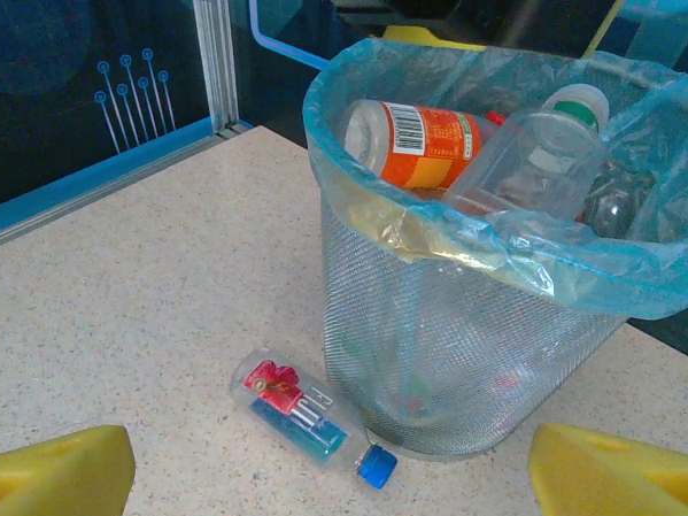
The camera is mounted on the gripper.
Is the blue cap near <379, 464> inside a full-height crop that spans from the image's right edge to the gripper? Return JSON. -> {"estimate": "yes"}
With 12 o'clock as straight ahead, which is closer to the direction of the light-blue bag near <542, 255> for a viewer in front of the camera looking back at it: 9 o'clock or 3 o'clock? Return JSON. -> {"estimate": "9 o'clock"}
